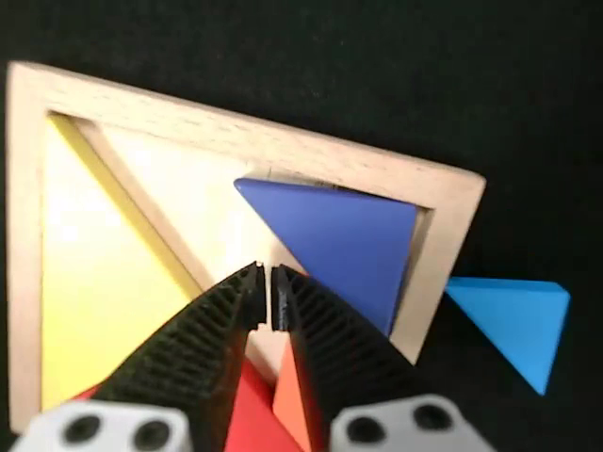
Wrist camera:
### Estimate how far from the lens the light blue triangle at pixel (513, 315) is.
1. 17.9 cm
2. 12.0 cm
2

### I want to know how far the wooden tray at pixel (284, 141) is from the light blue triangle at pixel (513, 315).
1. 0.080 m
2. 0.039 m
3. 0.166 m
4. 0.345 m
1

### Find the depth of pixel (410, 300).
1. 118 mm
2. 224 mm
1

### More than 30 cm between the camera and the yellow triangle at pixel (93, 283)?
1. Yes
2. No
2

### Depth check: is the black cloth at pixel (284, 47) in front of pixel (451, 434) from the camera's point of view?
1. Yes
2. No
2

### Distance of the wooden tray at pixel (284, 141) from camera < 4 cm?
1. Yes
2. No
2

